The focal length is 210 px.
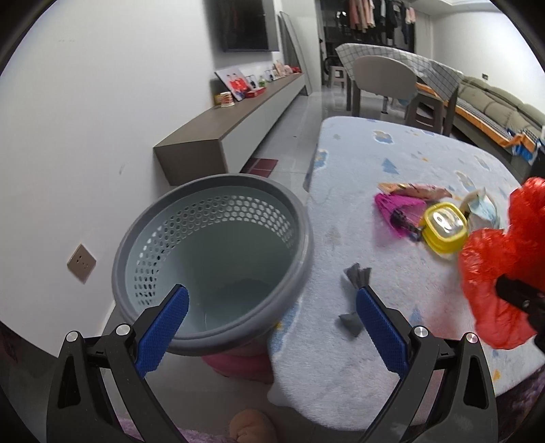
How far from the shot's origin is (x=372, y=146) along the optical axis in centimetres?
39.8

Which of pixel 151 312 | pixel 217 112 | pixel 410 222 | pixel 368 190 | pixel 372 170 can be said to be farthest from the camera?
pixel 217 112

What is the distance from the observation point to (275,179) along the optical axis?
1106 mm

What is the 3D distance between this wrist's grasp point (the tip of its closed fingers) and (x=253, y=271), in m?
0.324

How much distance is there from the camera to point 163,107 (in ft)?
2.291

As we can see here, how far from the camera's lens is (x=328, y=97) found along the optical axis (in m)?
2.598

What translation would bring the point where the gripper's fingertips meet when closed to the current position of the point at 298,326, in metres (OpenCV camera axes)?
(0.023, 0.053, 0.042)

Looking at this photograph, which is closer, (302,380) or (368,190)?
(302,380)

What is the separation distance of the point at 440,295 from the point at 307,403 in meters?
0.174

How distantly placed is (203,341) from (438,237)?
0.277 meters

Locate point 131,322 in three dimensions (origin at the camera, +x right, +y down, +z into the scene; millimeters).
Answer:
(-141, 94, 158)

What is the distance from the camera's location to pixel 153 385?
0.434 m

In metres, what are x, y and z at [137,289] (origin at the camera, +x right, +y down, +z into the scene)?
(-0.187, 0.085, 0.234)

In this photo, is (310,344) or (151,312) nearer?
(151,312)

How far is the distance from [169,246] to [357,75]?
48.32 inches

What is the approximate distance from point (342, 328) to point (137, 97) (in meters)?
0.907

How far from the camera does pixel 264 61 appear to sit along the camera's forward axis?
65.12 inches

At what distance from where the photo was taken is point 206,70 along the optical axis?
0.900 metres

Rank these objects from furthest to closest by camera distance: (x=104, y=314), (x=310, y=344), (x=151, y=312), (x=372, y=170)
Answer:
(x=104, y=314) → (x=372, y=170) → (x=310, y=344) → (x=151, y=312)

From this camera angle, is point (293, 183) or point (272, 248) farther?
point (293, 183)

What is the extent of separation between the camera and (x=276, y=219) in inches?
12.52

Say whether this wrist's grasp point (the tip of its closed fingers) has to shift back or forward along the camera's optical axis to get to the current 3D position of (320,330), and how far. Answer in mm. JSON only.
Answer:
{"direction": "forward", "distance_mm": 36}

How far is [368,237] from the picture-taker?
9.21 inches

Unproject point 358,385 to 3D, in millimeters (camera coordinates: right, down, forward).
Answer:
(70, 130, 126)

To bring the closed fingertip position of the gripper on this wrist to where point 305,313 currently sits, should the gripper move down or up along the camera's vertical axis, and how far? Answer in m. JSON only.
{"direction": "down", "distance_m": 0.044}

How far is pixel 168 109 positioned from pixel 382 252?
37.55 inches

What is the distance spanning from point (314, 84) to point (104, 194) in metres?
3.495
